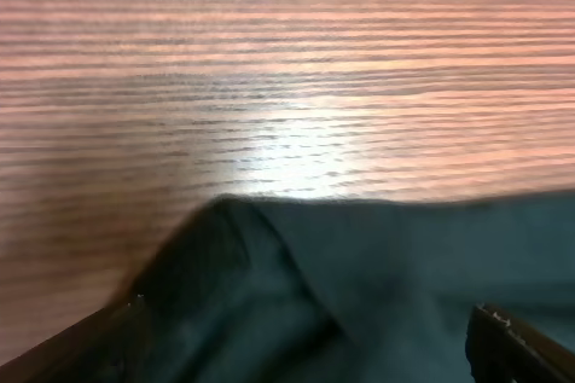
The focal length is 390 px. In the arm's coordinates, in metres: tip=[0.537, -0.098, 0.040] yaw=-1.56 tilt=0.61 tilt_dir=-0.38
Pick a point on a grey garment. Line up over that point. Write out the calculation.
Grey garment: at (312, 297)
Spot straight below the gripper: (279, 289)
Gap right in the picture: about 0.012 m
Gap up in the picture: about -0.003 m
Picture right, in the arm's axes = (cos(yaw), sin(yaw)) = (cos(-1.56), sin(-1.56)) = (0.011, -1.000)
Picture up, in the arm's axes = (-sin(yaw), cos(yaw)) = (1.000, 0.011)
Move = gap right * picture right + gap up * picture up = 0.012 * (0.011, -1.000) + (-0.003) * (1.000, 0.011) = (-0.003, -0.012) m
Goal = tip + move = (0.537, -0.098) + (-0.003, -0.012) = (0.534, -0.110) m
Distance to move = sqrt((-0.003)^2 + (-0.012)^2) = 0.012 m
Lined up to begin with (within 0.02 m)? 0.012 < 0.02, so yes
